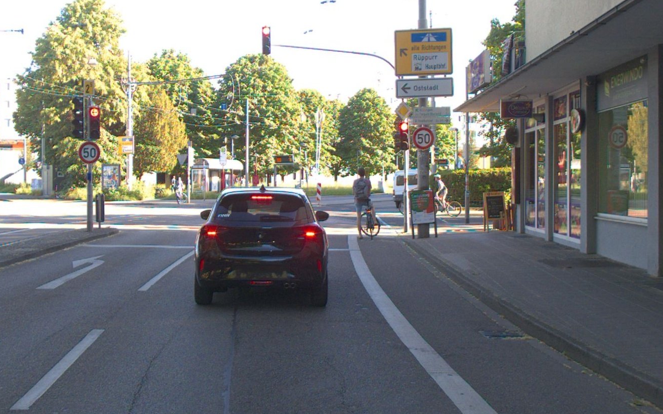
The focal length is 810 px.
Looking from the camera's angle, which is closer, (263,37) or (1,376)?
(1,376)

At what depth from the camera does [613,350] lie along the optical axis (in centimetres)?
729

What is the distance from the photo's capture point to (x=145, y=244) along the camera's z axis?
61.8ft

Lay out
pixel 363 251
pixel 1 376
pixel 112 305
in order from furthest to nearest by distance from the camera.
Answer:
pixel 363 251 → pixel 112 305 → pixel 1 376

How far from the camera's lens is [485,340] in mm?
8449

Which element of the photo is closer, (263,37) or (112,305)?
(112,305)

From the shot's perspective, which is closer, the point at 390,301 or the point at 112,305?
the point at 112,305

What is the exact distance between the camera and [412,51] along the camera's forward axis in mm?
22078

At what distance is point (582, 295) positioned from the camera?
1026cm

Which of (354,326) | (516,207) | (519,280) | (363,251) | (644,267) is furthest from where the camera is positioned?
(516,207)

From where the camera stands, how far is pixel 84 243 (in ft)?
61.5

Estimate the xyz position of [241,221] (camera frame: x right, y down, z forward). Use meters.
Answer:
(-1.09, 0.17, 9.83)

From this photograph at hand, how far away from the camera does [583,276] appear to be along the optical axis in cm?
1202

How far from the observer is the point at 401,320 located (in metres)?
9.46

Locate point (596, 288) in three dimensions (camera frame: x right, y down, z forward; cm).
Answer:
(346, 101, 1091)

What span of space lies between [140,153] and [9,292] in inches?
2236

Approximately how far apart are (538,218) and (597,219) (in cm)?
466

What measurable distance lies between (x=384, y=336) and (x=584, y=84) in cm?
898

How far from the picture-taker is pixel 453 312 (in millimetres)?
10269

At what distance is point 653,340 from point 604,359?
78cm

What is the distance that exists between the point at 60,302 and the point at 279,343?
11.8ft

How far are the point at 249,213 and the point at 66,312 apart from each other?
7.97ft

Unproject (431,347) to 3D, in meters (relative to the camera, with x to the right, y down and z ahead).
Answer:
(0.97, 1.31, 8.07)
